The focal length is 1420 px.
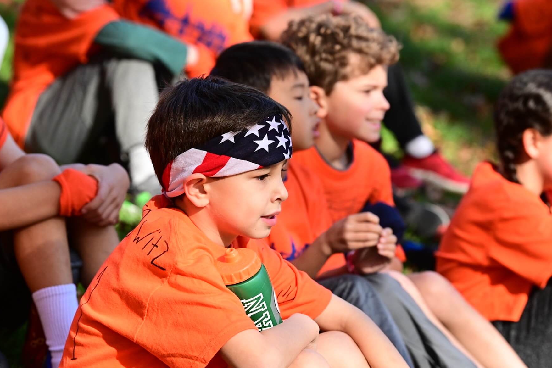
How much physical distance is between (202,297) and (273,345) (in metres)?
0.24

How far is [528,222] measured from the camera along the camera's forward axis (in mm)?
6134

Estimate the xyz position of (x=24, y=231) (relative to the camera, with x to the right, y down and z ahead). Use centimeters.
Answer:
(-85, 16, 478)

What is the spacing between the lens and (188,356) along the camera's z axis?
11.8 ft

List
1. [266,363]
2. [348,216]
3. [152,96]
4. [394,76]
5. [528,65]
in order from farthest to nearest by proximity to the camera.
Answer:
[528,65]
[394,76]
[152,96]
[348,216]
[266,363]

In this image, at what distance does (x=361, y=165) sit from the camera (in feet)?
22.9

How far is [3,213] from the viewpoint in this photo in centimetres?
457

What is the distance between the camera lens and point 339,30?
23.1 feet

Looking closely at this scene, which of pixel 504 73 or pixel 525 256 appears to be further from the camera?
pixel 504 73

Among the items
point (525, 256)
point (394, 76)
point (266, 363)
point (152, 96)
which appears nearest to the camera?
point (266, 363)

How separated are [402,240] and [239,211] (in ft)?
9.48

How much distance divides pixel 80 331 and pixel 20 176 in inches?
45.3

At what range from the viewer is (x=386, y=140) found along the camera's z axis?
11892 millimetres

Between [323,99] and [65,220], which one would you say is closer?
[65,220]

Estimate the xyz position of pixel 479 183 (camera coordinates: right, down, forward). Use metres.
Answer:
(0.95, 0.00, 6.63)

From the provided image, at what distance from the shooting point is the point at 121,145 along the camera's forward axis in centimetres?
762

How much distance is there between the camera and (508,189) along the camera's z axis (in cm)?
625

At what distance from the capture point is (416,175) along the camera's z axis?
34.6 feet

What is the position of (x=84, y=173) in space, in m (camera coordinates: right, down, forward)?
(-0.69, -0.04, 5.12)

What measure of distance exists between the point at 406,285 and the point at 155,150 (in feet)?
5.64

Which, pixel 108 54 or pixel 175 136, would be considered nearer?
pixel 175 136

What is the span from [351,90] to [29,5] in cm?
212

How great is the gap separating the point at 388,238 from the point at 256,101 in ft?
4.71
